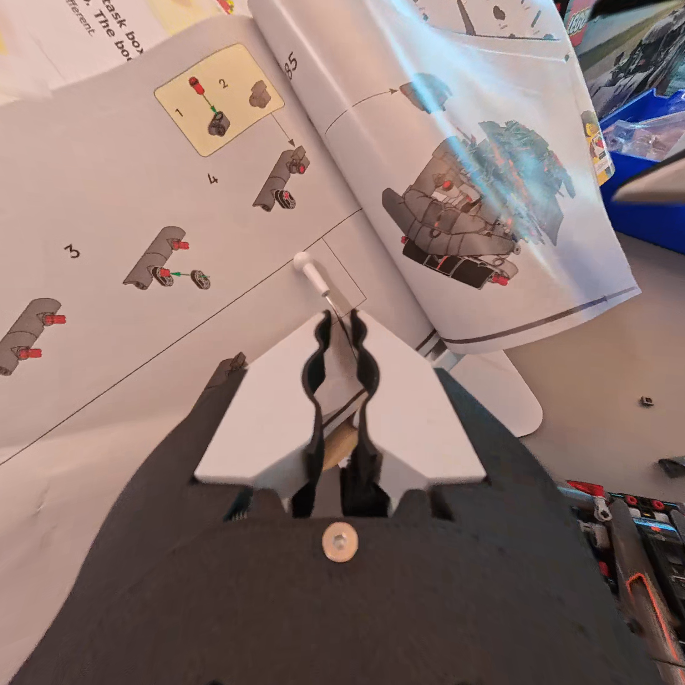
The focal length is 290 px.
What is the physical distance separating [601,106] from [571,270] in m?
0.458

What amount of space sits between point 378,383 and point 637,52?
0.618 meters

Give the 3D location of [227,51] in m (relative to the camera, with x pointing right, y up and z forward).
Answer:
(-0.053, 0.134, 0.132)

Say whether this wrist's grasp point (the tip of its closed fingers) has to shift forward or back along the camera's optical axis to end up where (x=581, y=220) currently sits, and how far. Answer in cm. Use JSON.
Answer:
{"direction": "forward", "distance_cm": 4.9}

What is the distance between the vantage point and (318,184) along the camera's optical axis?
0.465 ft

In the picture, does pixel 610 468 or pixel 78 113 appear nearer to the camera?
pixel 78 113

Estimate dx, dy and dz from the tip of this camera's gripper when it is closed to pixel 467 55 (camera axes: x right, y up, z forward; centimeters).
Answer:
(8.1, 17.2, 3.6)

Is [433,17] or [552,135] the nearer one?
[433,17]

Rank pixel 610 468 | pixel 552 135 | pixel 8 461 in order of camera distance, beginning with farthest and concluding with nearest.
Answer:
pixel 610 468 > pixel 552 135 > pixel 8 461

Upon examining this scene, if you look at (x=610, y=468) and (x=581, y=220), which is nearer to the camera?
(x=581, y=220)

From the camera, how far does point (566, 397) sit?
12.21 inches

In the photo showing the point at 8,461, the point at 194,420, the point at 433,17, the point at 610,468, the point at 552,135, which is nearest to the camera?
the point at 194,420

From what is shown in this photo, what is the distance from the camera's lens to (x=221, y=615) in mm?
41

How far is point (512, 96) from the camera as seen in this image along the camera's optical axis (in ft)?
0.649

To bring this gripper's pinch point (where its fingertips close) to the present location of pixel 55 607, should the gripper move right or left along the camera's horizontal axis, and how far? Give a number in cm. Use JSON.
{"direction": "left", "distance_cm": 11.3}

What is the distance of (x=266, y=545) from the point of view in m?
0.049

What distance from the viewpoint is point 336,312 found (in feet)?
0.473

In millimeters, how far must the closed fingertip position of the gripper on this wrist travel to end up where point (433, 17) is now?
201

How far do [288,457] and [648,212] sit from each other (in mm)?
567

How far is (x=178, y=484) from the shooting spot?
0.062 meters

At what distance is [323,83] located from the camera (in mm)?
131

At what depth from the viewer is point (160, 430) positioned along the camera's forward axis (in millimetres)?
127

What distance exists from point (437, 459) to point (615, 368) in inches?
14.87

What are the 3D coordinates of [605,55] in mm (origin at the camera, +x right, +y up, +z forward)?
(319, 348, 348)

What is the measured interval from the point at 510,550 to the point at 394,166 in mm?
140

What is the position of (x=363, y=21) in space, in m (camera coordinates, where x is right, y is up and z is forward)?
(0.009, 0.146, 0.131)

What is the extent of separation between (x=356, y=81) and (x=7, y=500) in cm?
22.2
